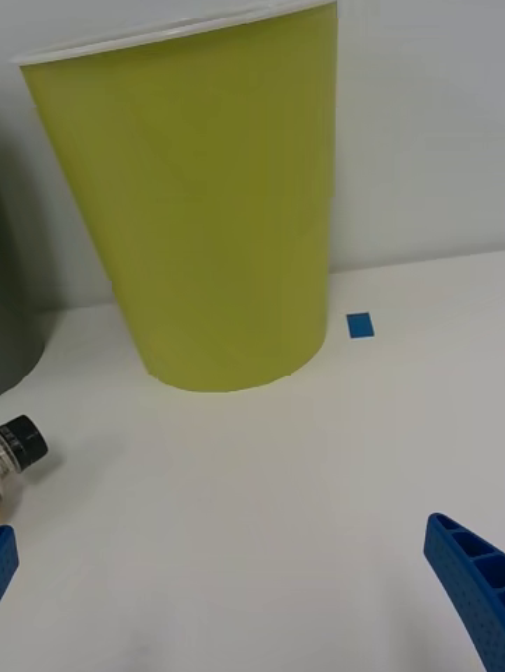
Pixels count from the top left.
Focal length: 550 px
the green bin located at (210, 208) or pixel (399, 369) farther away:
pixel (399, 369)
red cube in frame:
No
